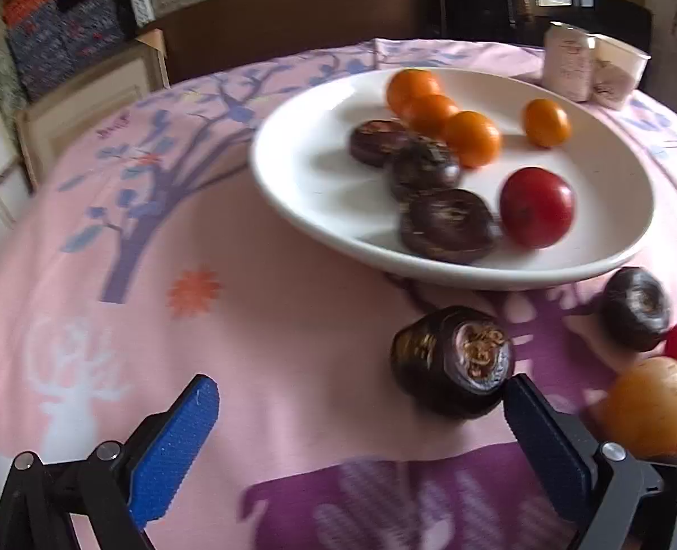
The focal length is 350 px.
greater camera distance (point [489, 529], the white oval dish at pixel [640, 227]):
the white oval dish at pixel [640, 227]
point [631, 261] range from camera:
5.8 in
